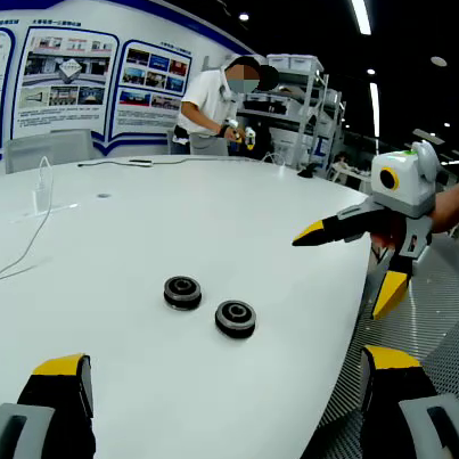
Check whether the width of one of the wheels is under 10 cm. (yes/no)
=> Yes.
